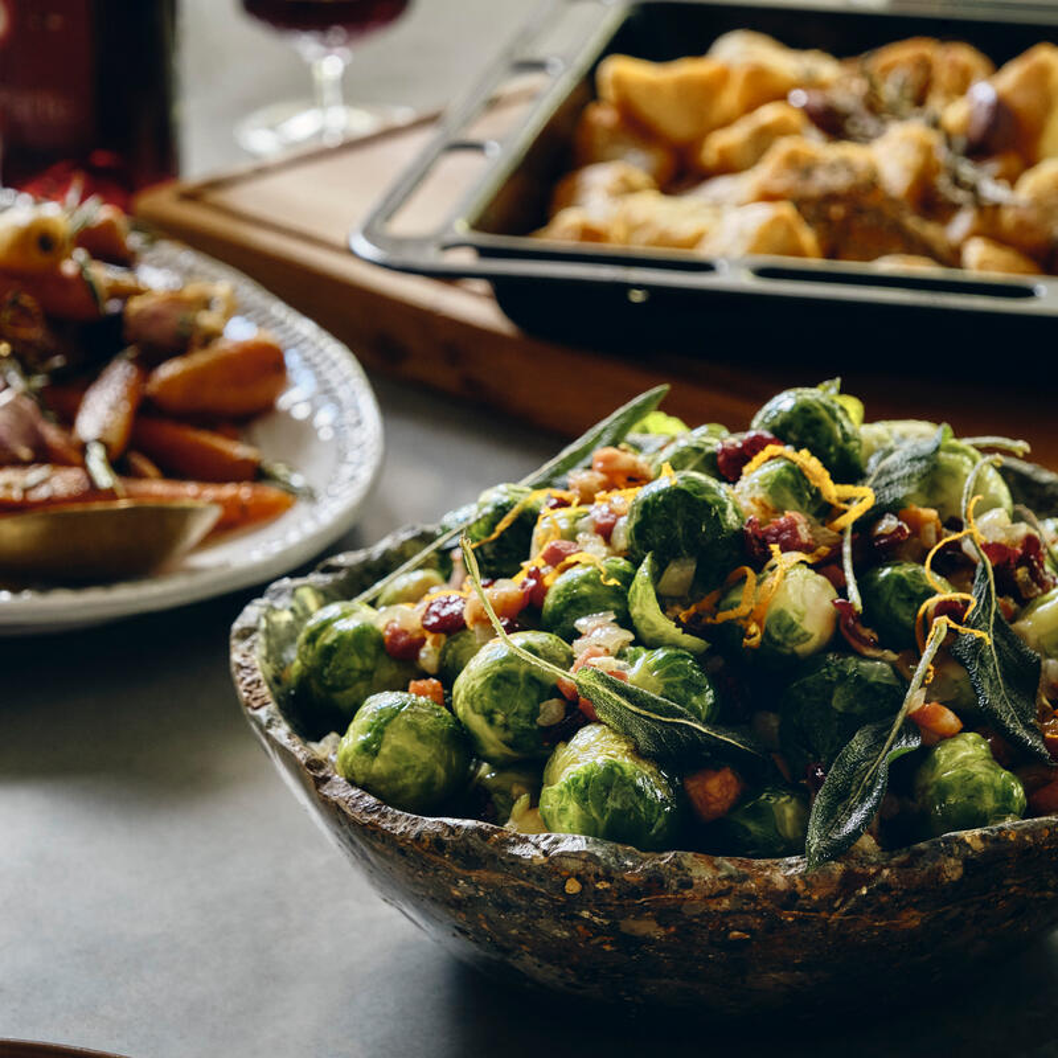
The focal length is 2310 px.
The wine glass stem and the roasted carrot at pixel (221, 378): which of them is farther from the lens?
The wine glass stem.
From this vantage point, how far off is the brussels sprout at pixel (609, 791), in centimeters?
About 52.8 cm.
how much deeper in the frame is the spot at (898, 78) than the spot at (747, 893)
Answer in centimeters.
About 59.0 cm.
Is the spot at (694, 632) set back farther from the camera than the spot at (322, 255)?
Nope.
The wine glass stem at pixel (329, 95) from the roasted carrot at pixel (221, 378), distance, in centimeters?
About 48.0 cm.
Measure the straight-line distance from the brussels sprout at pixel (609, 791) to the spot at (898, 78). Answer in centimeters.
About 65.6 cm.
